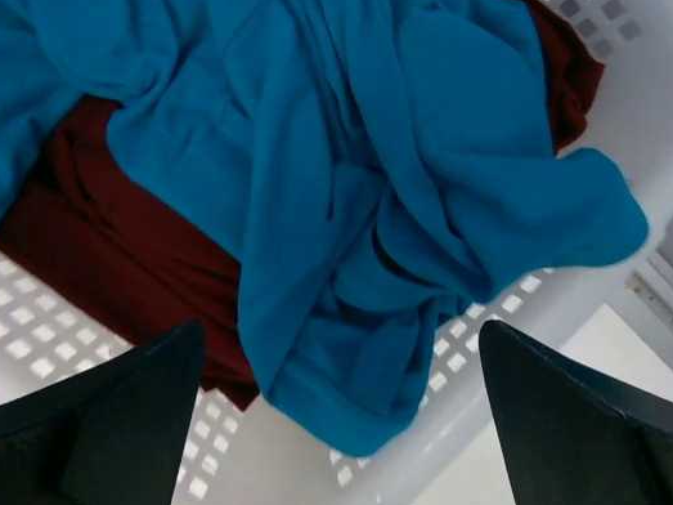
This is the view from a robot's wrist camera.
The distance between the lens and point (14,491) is 0.065 m.
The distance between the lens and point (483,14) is 0.209 m.
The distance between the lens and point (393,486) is 0.186 m.
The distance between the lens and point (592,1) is 0.194 m.
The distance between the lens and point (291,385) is 0.198 m.
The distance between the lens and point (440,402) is 0.190 m.
